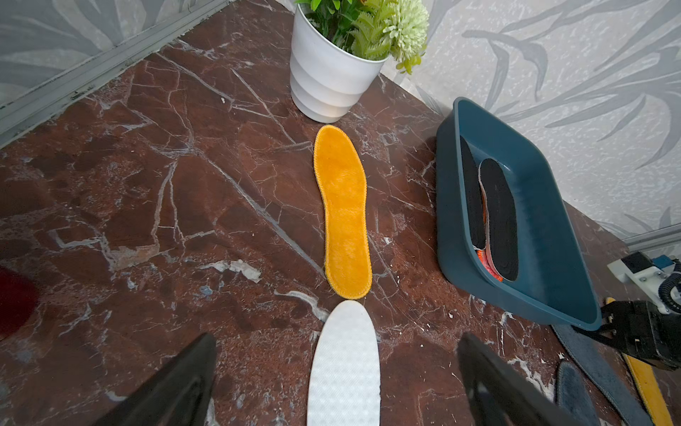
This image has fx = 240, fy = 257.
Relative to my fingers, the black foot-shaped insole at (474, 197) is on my right.
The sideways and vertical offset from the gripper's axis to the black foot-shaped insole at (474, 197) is 22 centimeters to the right and 7 centimeters down.
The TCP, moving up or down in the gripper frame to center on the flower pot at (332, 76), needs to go 9 centimeters up.
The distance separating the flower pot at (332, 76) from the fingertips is 28 centimeters.
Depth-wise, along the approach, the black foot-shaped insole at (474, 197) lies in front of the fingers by 30 centimeters.
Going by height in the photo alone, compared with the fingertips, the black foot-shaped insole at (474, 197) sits higher.
